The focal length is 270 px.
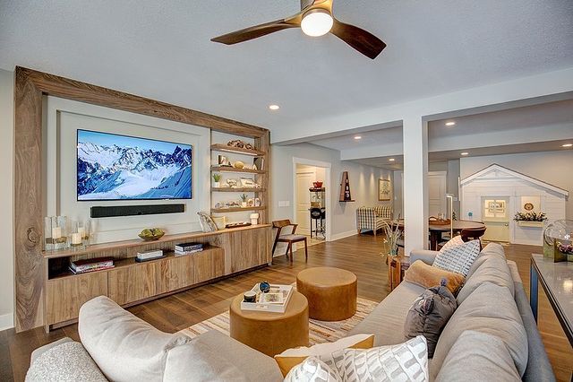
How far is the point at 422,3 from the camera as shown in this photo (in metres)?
1.71

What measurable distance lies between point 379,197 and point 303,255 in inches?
207

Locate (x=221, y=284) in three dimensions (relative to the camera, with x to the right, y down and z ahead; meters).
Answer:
(-0.93, 1.34, 3.89)

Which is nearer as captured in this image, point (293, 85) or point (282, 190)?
point (293, 85)

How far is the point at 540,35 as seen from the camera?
2.06 metres

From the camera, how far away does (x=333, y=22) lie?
1.52 m

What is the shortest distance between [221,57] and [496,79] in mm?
2841

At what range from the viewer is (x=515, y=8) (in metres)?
1.76

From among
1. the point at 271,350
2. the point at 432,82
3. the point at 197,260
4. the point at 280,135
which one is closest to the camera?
the point at 271,350

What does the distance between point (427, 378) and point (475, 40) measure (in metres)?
2.44

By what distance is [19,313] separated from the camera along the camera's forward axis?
2.56 meters

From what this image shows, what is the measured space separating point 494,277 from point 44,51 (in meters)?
3.70

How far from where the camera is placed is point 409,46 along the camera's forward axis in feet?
7.30

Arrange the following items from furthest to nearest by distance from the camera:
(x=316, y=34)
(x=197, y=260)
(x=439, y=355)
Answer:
(x=197, y=260) > (x=316, y=34) > (x=439, y=355)

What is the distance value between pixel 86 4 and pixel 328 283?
286 centimetres

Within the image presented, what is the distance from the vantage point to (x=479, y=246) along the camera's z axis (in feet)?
7.73

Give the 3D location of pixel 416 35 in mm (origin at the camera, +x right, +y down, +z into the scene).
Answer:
(990, -1181, 2066)

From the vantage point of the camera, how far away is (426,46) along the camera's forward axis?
2223 millimetres

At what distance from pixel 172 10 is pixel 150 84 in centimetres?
148

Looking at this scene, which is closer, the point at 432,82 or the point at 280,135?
the point at 432,82

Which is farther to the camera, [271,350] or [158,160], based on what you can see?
[158,160]

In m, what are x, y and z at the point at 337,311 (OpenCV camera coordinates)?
(0.50, 1.18, 2.66)

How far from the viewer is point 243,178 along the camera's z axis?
4.94 m
